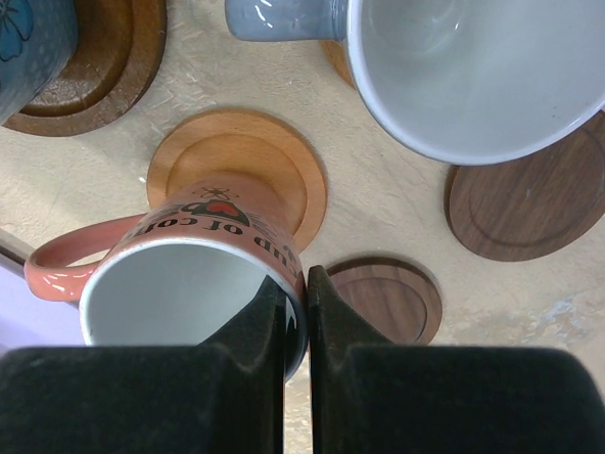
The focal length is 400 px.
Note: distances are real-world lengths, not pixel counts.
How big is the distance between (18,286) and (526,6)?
0.278m

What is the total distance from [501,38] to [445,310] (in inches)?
6.59

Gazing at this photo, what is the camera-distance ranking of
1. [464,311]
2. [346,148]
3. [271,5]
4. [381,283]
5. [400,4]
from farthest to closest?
1. [464,311]
2. [381,283]
3. [346,148]
4. [400,4]
5. [271,5]

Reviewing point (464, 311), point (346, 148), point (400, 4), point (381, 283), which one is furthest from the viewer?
point (464, 311)

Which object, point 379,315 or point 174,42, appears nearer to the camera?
point 174,42

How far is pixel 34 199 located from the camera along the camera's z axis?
0.678 feet

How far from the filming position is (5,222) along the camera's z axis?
0.698 ft

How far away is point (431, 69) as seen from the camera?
16.3cm

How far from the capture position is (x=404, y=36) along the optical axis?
172 mm

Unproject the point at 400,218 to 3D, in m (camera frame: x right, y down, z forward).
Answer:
(0.053, -0.005, 0.217)

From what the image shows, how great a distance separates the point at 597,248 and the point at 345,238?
0.148m

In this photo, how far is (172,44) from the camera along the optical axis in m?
0.172

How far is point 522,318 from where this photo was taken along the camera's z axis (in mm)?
257

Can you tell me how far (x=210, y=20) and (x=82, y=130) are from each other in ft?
0.247

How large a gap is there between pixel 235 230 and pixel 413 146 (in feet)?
0.179

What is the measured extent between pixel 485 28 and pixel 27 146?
20.8cm

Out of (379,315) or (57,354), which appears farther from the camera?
(379,315)

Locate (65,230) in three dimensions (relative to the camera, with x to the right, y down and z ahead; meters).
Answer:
(-0.129, 0.002, 0.216)

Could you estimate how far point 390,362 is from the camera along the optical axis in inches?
1.32

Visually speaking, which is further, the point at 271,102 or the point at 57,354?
the point at 271,102

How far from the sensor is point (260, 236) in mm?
123

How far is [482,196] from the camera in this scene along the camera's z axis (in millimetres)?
207

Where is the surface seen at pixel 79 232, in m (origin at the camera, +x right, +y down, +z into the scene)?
(-0.092, 0.002, 0.164)
